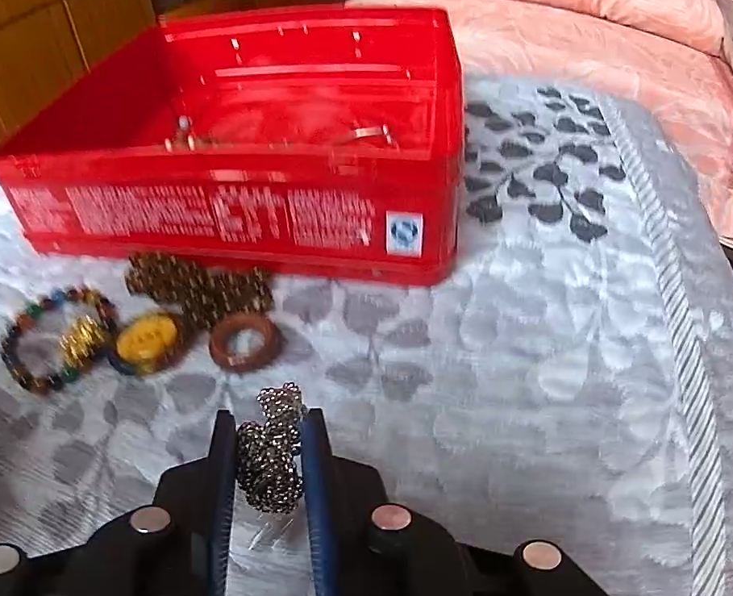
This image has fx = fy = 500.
Give me the depth of the point at (x=54, y=235). In inches, please.

9.3in.

How much distance separates the camera from the point at (x=81, y=415) in inches?

7.0in.

Give me the range from the camera to the point at (x=656, y=420). In inches, please.

6.8in.

How far away does the point at (x=334, y=531) sit from the point where this was shot in inches?

3.0in.

